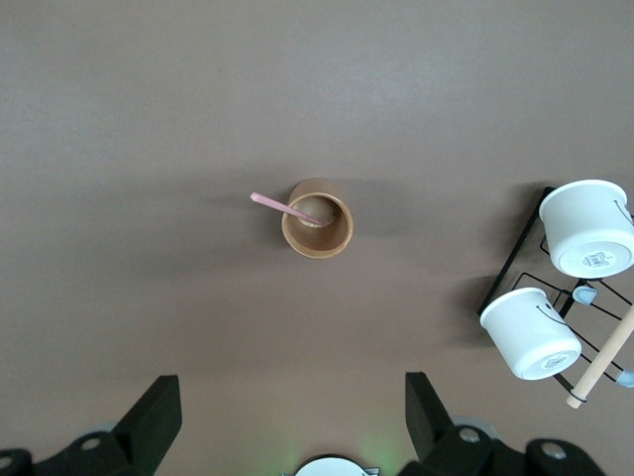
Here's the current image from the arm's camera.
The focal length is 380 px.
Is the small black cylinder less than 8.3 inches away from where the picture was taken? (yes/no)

I don't see any small black cylinder in this image.

